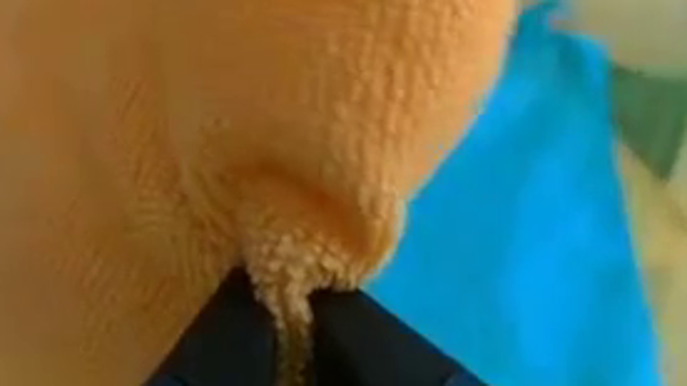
[INFO] sensor-to-pixel (x=489, y=165) distance: 0.268 meters
[INFO] the teal blue towel at pixel (x=573, y=242) distance from viewpoint: 0.292 meters
[INFO] the orange towel at pixel (x=177, y=140) distance from lens: 0.111 meters
